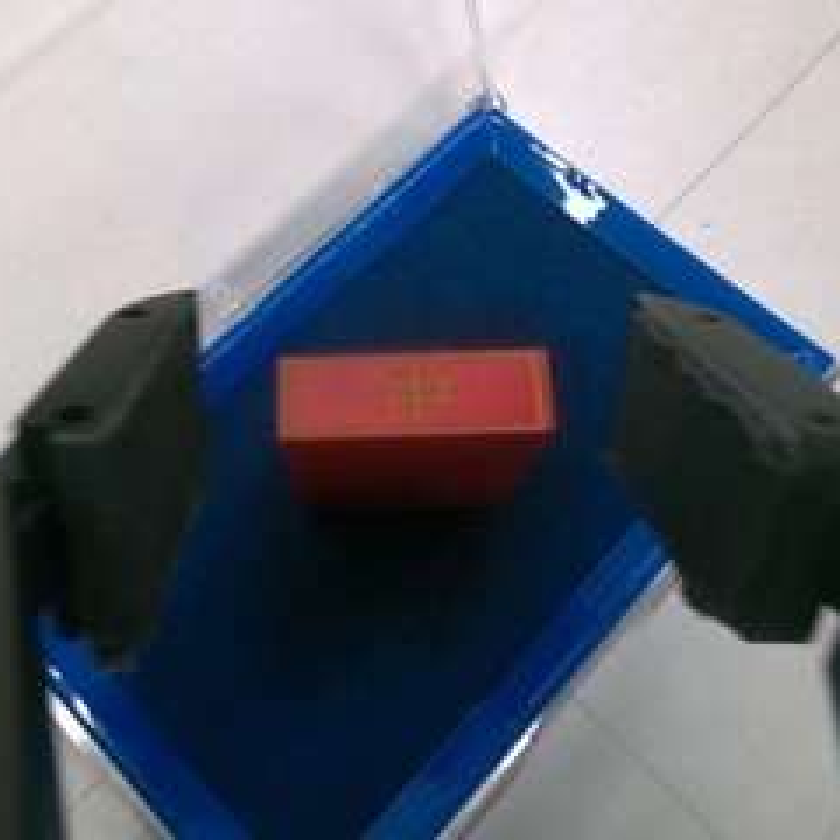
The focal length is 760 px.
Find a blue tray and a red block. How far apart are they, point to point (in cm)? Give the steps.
Blue tray: at (372, 642), depth: about 12.2 cm
Red block: at (414, 428), depth: about 9.5 cm
Gap across the image: about 3.5 cm
Depth gap = 12.2 - 9.5 = 2.7 cm
Distance = sqrt(gap across the image^2 + depth gap^2) = sqrt(3.5^2 + 2.7^2) = 4.4 cm
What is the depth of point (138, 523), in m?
0.08
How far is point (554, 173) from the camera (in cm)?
14.8
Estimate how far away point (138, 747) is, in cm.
11.7
